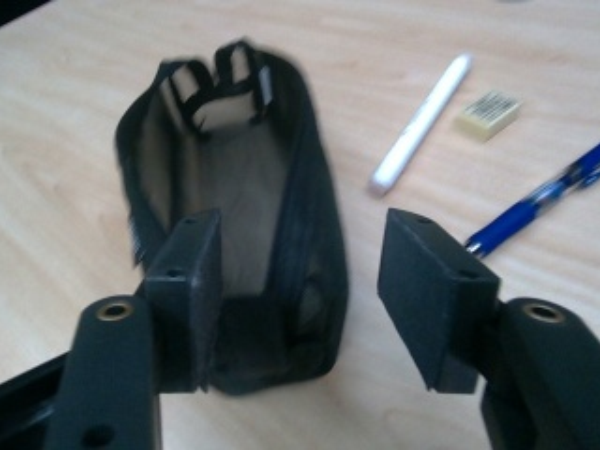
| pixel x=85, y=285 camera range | 22.1 centimetres |
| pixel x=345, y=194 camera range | 24.6 centimetres |
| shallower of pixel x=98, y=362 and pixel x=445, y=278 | Pixel x=98, y=362 |
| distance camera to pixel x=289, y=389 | 17.6 centimetres |
